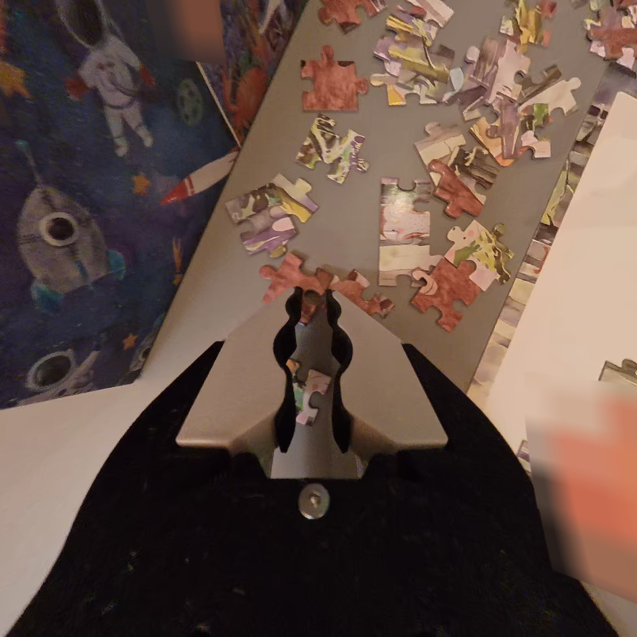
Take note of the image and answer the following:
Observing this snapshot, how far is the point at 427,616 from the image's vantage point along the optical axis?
0.04 m

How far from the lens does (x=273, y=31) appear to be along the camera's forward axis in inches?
5.83

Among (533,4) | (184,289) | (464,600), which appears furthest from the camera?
(533,4)

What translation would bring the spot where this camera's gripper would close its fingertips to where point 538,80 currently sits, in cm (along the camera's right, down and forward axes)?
(14.3, -14.1, 2.2)

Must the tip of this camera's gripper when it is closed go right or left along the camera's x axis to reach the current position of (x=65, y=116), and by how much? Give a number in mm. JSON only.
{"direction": "left", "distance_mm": 73}

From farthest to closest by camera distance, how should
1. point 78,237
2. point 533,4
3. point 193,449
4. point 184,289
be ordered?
point 533,4, point 184,289, point 78,237, point 193,449

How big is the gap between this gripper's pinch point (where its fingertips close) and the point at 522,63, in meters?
0.20

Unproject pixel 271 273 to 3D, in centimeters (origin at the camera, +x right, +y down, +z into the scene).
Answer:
(-2.8, -2.7, 15.9)

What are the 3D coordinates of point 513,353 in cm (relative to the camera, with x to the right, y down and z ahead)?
(12.1, 2.2, 16.6)

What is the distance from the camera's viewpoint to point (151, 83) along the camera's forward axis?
97 millimetres

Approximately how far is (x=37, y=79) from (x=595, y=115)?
0.28 m

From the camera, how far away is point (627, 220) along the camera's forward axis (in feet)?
0.57

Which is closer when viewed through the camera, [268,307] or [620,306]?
[268,307]

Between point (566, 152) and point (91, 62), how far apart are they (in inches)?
9.80

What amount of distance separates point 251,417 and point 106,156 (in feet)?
0.33

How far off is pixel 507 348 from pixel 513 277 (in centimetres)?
4.4

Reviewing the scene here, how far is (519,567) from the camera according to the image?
0.139ft

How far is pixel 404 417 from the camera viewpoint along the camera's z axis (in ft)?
0.23

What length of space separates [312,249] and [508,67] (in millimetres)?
175

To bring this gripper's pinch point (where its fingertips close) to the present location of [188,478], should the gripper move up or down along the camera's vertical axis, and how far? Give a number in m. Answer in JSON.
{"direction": "down", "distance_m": 0.049}

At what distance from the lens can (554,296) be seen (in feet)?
0.56

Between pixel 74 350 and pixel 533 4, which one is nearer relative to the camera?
pixel 74 350

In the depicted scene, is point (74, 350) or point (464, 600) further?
point (74, 350)

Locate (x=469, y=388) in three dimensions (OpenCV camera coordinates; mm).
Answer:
(92, 43, 163)

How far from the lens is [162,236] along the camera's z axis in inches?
5.09

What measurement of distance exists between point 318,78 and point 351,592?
0.23 m

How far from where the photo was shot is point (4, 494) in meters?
0.14
